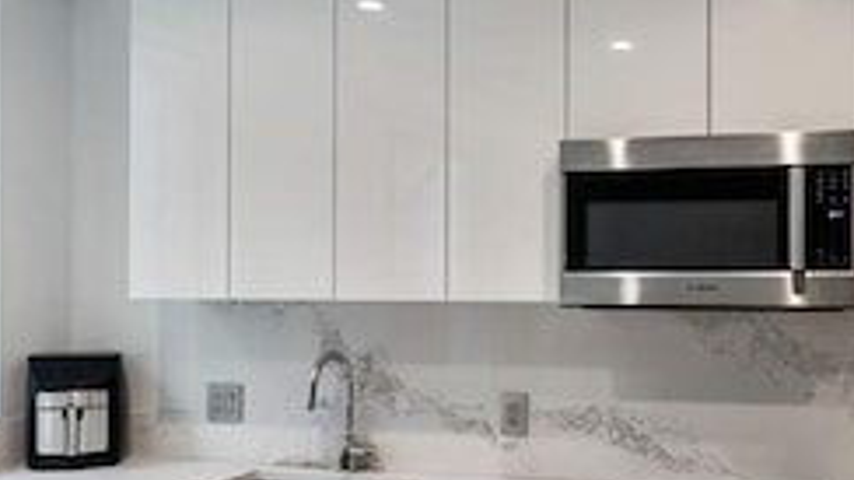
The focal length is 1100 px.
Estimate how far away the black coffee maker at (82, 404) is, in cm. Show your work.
Opposite edges: (75, 352), (75, 469)
Actual span ≈ 34.3 cm
Span in pixels = 469 − 352 = 117 px
Depth = focal length × actual span / span in pixels = 1100 × 34.3 / 117 = 322.5 cm
